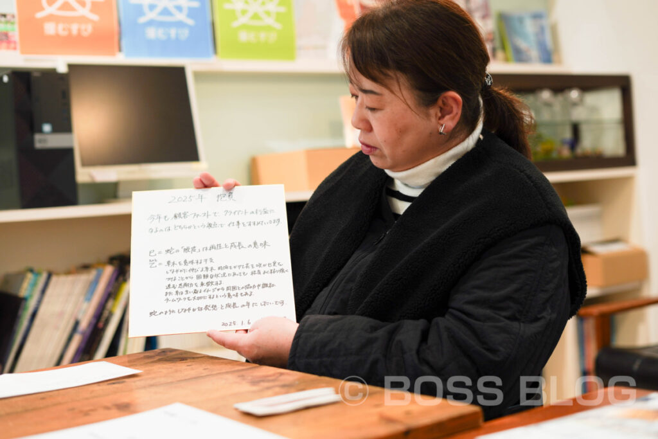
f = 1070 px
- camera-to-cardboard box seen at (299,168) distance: 299cm
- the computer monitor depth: 285cm
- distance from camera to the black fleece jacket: 195cm
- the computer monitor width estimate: 37cm
